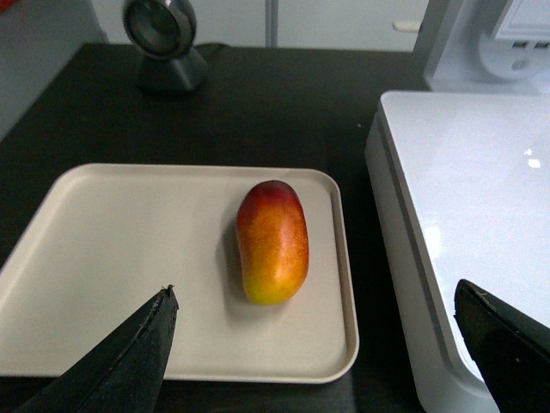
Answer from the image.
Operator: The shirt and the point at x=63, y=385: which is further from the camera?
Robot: can't see any shirt
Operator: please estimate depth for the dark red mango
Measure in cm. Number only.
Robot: 27
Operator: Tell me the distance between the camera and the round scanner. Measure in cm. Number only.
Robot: 45
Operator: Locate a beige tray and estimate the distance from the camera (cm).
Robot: x=128, y=250, 32 cm
